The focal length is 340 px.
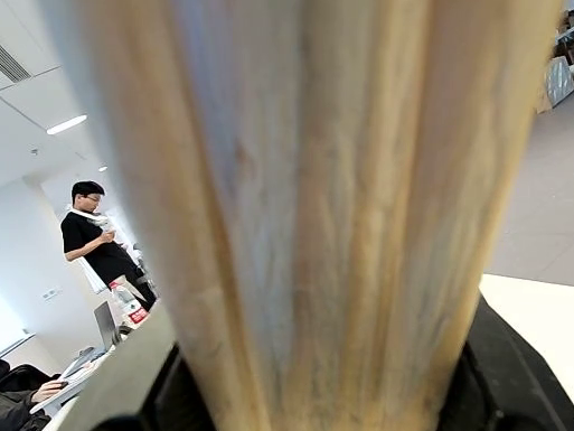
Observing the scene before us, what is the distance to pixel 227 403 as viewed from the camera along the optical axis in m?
0.063

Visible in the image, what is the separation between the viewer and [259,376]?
0.060 meters

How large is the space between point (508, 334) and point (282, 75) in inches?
2.30

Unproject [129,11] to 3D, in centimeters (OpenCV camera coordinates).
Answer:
(-1.9, -2.4, 4.5)

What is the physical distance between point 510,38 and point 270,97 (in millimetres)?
31

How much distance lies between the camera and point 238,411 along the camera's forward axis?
6.4cm

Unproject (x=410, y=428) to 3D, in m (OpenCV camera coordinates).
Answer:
(0.024, 0.042, 0.062)

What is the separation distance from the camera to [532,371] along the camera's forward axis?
52mm

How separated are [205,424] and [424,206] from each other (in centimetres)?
5.8

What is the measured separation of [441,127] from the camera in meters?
0.046

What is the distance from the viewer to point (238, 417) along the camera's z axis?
0.064 metres

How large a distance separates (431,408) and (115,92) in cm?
7.3

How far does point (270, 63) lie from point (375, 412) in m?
0.061

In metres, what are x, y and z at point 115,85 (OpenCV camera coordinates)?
(-0.022, -0.017, 0.048)

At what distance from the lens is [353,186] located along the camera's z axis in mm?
49

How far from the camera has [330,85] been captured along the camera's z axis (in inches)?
1.77

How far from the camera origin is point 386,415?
0.061 m
